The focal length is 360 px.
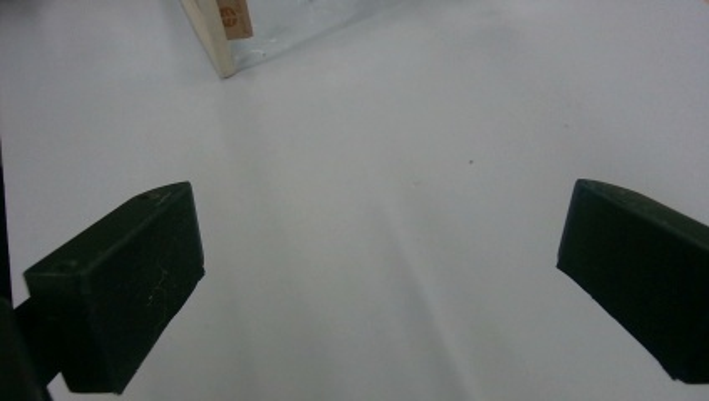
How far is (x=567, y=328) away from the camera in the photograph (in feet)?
0.615

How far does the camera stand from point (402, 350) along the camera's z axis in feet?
0.620

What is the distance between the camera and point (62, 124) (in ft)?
0.842

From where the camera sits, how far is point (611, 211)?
75 mm

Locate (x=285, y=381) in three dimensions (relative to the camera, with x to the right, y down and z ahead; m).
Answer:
(-0.036, 0.094, 0.187)

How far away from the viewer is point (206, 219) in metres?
0.223

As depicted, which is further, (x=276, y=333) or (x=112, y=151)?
(x=112, y=151)

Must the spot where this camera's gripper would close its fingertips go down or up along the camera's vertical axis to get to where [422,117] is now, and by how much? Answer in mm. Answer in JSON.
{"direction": "up", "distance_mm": 61}

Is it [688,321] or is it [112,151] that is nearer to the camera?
[688,321]

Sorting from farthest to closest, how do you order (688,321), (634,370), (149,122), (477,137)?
(149,122) → (477,137) → (634,370) → (688,321)

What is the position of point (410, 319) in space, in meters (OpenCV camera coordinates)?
(0.030, 0.064, 0.194)

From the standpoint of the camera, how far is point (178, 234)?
77 millimetres

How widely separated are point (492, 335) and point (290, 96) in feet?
0.638

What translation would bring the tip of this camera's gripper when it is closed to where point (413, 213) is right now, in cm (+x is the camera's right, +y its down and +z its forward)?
(2.7, 0.1, 10.3)

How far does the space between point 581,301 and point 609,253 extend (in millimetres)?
140

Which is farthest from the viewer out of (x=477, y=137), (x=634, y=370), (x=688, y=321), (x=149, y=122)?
(x=149, y=122)

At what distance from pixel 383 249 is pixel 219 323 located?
10.0 cm

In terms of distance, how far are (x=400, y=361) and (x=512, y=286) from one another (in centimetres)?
7.3

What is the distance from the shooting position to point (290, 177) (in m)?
0.229

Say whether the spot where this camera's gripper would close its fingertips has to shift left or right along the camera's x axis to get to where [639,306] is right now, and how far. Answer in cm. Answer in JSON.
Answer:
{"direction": "right", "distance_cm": 4.7}

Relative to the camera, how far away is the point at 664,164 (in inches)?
8.49

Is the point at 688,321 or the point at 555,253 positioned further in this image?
the point at 555,253

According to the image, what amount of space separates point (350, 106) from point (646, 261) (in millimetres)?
201

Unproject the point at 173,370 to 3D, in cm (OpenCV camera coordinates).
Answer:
(-9.7, 9.1, 19.3)

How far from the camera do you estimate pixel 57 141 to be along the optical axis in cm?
25.2

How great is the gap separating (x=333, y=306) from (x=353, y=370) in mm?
34

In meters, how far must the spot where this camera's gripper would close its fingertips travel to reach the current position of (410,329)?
0.103
